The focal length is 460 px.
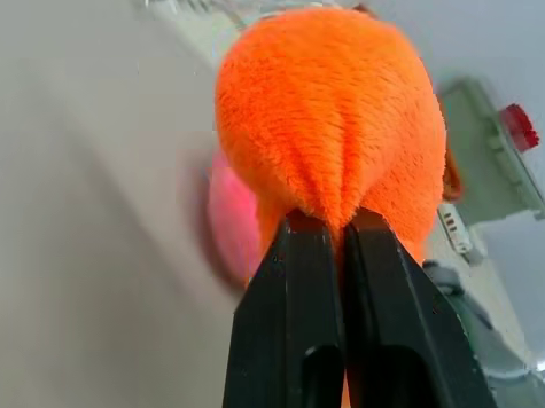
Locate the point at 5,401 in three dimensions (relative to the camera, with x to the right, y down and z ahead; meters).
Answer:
(-0.075, 0.056, 0.130)

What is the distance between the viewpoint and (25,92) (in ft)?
0.604

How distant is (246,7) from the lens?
37.8cm

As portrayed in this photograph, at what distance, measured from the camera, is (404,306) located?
0.066 m

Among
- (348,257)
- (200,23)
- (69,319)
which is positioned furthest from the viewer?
(200,23)

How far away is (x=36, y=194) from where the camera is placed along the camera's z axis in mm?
167

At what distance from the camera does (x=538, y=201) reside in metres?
0.753

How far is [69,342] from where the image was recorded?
15.2 cm

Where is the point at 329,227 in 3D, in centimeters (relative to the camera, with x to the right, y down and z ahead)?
(1.1, 0.4, 8.5)

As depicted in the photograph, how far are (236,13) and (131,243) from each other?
0.263 m

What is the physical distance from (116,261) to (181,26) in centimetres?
20.6

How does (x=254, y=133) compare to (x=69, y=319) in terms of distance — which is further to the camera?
(x=69, y=319)

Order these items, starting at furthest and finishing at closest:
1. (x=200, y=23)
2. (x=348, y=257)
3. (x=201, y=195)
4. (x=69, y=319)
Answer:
(x=200, y=23)
(x=201, y=195)
(x=69, y=319)
(x=348, y=257)

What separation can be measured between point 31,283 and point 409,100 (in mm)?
131

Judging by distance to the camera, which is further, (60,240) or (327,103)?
(60,240)

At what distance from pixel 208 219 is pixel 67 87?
92 mm

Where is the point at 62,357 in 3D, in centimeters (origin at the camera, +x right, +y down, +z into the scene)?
(-6.8, 4.9, 14.8)

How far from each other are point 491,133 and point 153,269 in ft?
2.024

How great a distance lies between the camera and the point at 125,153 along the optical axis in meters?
0.215

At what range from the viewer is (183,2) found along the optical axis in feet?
1.129

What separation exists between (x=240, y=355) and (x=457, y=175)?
0.593m

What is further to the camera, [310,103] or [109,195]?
[109,195]

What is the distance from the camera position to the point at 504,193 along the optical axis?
74.7 cm
